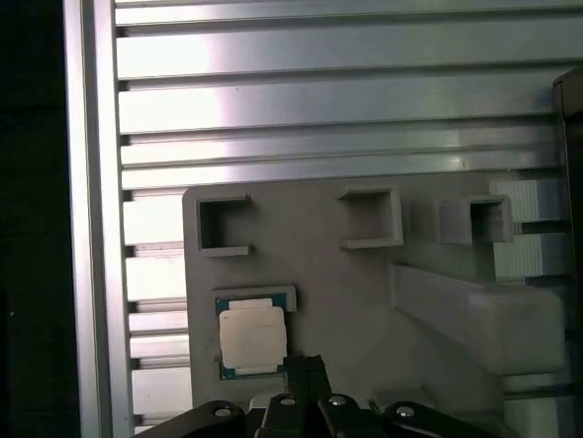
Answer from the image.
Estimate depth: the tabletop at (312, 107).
28.6 cm
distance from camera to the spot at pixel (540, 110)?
29.3 cm
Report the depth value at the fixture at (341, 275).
27.7 cm
